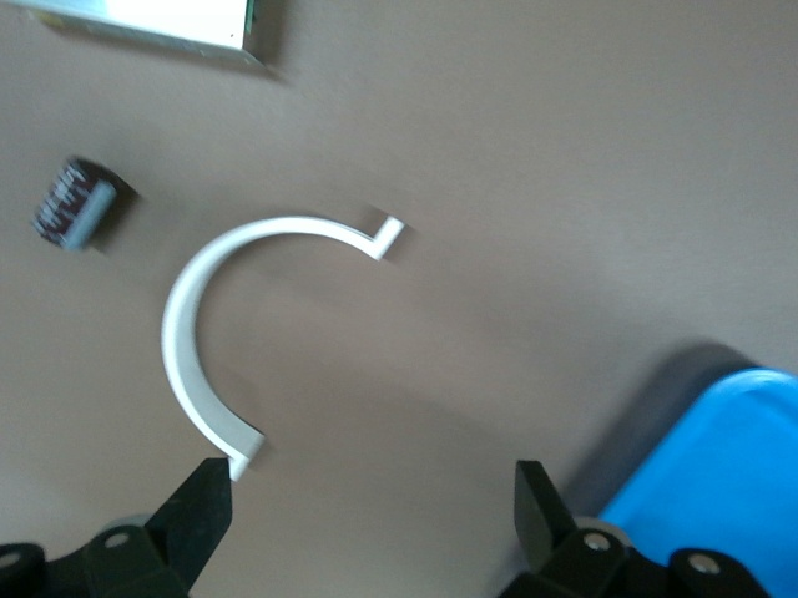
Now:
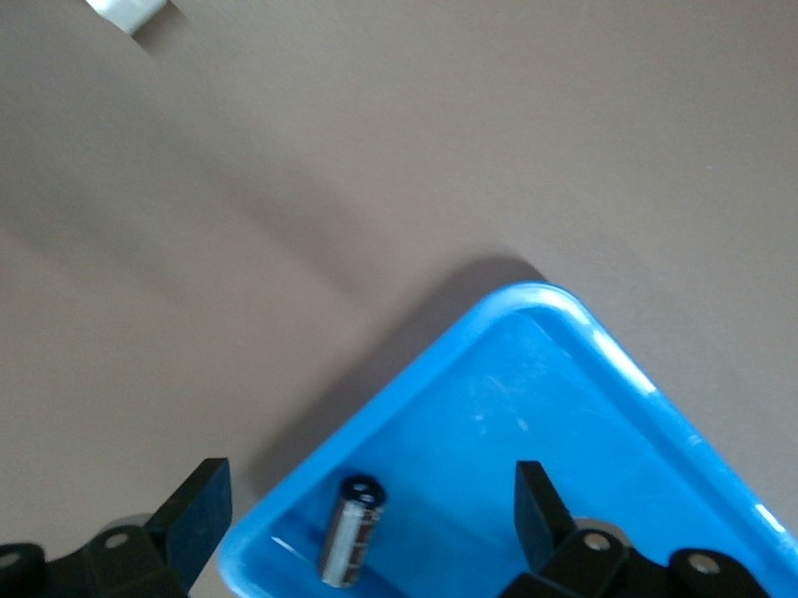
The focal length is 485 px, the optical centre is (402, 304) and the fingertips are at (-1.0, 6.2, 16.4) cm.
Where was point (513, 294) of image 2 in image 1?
[736, 381]
